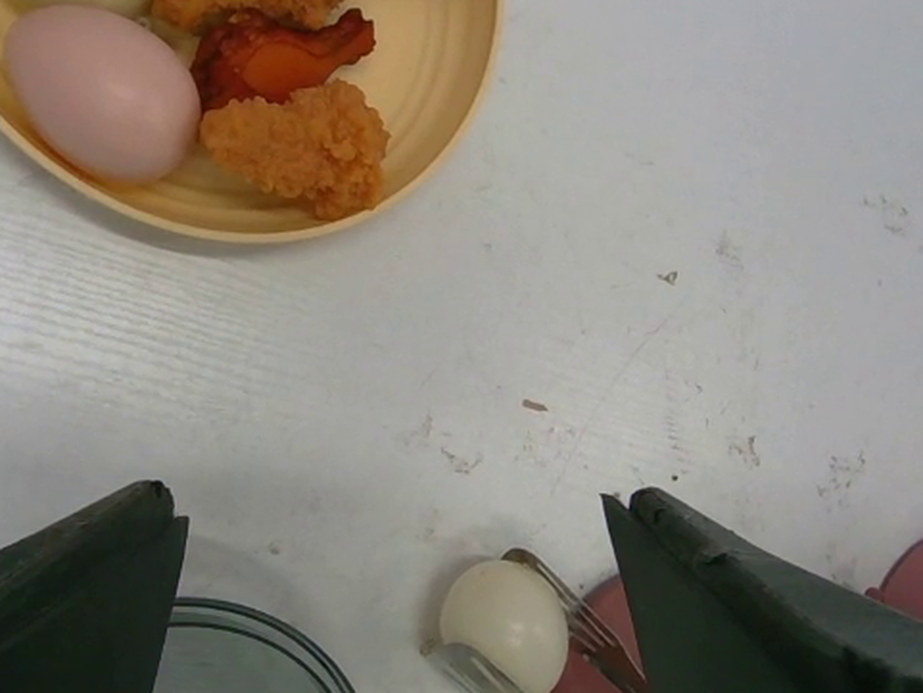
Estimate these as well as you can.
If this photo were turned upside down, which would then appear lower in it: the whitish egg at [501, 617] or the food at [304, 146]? The food
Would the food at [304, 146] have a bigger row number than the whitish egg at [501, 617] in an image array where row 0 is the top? No
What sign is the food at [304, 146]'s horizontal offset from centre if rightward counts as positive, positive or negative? Negative
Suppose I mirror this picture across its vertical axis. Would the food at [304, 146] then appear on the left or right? Right
